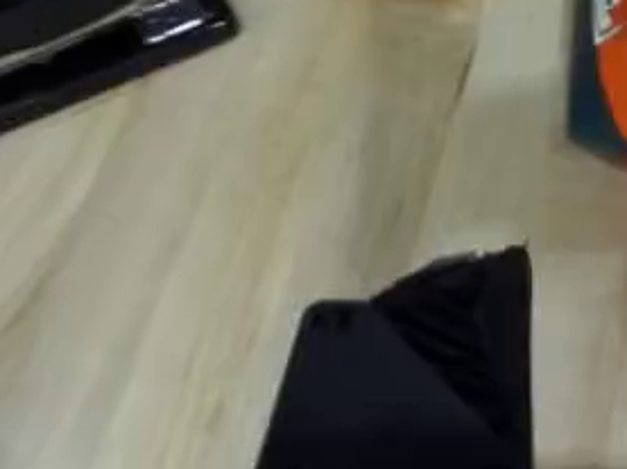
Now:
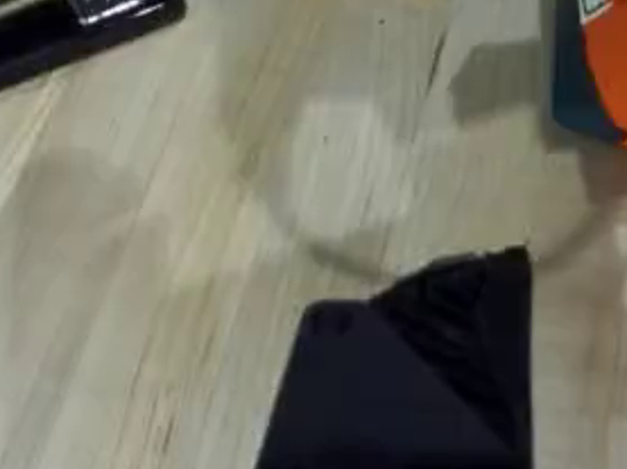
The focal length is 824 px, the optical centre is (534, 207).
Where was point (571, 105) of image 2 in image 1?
[586, 120]
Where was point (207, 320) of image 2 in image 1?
[253, 312]
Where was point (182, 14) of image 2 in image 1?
[236, 31]
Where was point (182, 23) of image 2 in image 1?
[236, 40]
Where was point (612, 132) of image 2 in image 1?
[623, 145]
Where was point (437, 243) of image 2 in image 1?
[460, 246]
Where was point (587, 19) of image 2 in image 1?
[600, 40]
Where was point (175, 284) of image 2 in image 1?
[226, 279]
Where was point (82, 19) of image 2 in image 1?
[149, 38]
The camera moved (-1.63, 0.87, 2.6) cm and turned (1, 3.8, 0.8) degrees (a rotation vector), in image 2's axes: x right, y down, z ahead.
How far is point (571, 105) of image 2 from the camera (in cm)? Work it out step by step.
Match in image 1: (586, 120)
Lens distortion: small
Corrected for the turn = (586, 120) rotated by (-1, -3.8, -0.8) degrees = (530, 134)
Shift in x = 530 − 571 = -41 px
Pixels from centre = 530 − 534 = -4 px
Depth = (focal length × move right − pixels from centre × move ahead) ÷ shift = (824 × (-1.63) − (-4) × 2.6) ÷ (-41) = (-1343.12 − (-10.4)) ÷ (-41) = -1332.72 ÷ (-41) = 32.5 cm
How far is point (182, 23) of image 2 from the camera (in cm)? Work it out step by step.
Match in image 1: (236, 40)
Lens distortion: small
Corrected for the turn = (236, 40) rotated by (-1, -3.8, -0.8) degrees = (171, 55)
Shift in y = 55 − 23 = 32 px
Pixels from centre = 55 − 207 = -152 px
Depth = (focal length × move down − pixels from centre × move ahead) ÷ shift = (824 × 0.87 − (-152) × 2.6) ÷ 32 = (716.88 − (-395.2)) ÷ 32 = 1112.08 ÷ 32 = 34.8 cm
